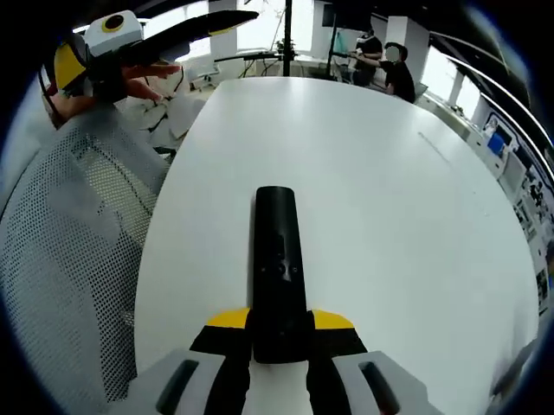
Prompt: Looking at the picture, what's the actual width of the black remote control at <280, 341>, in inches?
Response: approximately 1.3 in

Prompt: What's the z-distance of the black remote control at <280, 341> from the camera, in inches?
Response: approximately 3.7 in

